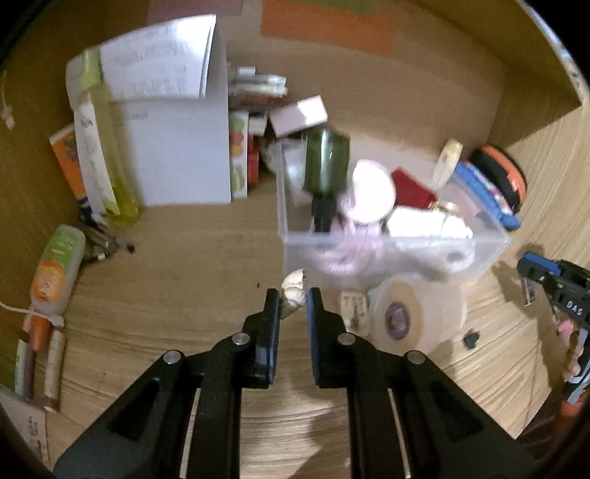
* **closest between point (274, 115) and point (200, 275):** Point (200, 275).
* **est. distance point (431, 390) to the tape roll at (409, 313):** 3.6 inches.
* **green bottle pixel:** (326, 166)
